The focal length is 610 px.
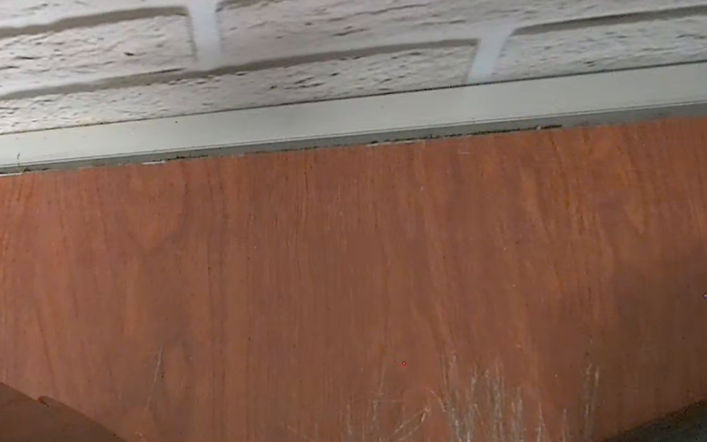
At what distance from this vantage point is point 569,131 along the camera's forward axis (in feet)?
1.10

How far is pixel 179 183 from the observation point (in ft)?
1.02

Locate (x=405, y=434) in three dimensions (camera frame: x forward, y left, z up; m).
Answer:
(0.273, -0.020, -0.086)

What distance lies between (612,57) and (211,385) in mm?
249

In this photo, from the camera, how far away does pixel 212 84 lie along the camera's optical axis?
322 mm

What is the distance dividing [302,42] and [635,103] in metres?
0.16

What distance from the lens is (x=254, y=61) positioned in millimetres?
312

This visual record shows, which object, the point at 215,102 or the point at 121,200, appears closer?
the point at 121,200

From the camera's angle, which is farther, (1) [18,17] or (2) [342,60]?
(2) [342,60]

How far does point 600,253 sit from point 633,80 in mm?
91

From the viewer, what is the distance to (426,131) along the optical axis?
33.9 cm

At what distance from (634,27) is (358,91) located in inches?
4.91

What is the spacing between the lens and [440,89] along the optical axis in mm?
351

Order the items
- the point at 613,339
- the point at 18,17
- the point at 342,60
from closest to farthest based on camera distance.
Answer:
the point at 18,17
the point at 613,339
the point at 342,60

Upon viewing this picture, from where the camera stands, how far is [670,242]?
0.32m

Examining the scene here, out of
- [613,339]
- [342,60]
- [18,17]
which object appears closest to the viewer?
[18,17]

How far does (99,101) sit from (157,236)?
0.08 m

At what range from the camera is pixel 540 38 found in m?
0.34

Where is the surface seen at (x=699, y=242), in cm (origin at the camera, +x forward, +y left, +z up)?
(31.8, -14.2, -1.1)

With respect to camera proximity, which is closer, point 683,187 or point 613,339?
point 613,339

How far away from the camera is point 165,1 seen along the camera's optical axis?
0.27 meters

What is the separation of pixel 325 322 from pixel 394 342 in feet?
0.10

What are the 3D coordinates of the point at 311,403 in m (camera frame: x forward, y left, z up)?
(0.274, 0.020, -0.076)
